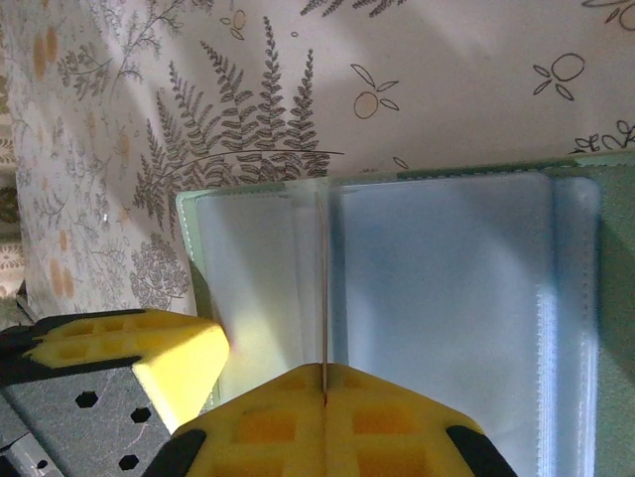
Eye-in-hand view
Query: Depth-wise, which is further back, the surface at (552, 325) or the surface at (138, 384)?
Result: The surface at (138, 384)
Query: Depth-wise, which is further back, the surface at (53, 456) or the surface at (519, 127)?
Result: The surface at (53, 456)
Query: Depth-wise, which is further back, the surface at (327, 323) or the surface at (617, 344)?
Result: The surface at (327, 323)
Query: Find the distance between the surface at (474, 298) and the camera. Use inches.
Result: Roughly 3.5 inches
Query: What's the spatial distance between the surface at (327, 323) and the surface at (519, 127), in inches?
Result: Roughly 2.9 inches
